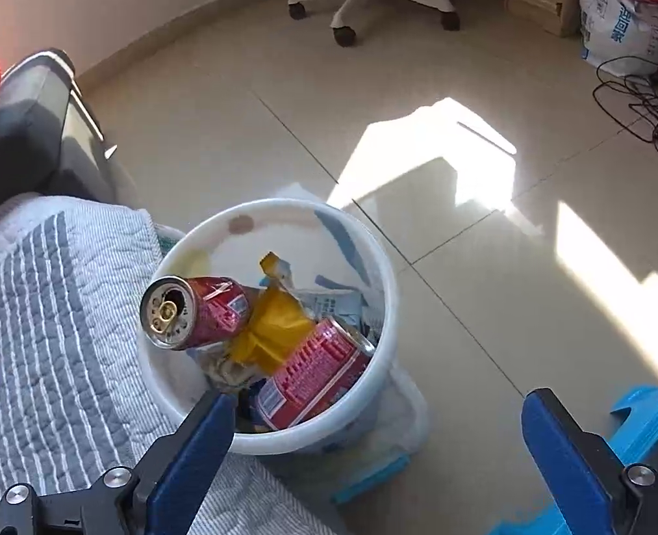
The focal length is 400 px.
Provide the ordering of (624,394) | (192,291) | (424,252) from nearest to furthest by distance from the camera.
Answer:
(192,291)
(624,394)
(424,252)

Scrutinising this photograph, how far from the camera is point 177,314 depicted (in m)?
0.25

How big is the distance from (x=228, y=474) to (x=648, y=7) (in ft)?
4.01

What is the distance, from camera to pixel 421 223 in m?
0.64

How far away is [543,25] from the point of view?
0.94 m

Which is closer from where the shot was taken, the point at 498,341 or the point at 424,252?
the point at 498,341

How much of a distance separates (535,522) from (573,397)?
200 mm

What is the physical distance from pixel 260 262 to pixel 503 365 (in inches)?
14.00

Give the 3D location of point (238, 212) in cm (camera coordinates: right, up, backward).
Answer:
(-7.1, 4.3, -30.6)

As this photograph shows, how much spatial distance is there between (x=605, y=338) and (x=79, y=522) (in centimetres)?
61.7

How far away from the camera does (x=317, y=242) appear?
1.056ft

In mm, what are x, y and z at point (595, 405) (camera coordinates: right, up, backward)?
(357, -187, -431)

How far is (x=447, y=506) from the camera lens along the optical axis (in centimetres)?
41.3

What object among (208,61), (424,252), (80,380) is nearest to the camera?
(80,380)

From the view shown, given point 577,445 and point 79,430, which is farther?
point 79,430

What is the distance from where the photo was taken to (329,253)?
0.33 m

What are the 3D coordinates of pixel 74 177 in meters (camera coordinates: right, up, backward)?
(-0.439, 0.155, -0.572)

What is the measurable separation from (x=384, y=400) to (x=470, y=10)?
124.7 cm

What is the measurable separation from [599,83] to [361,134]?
0.65m

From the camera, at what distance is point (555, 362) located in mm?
476

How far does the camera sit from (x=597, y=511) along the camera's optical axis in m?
0.05

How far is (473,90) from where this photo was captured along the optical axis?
2.654 feet

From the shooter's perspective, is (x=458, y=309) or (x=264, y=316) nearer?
(x=264, y=316)
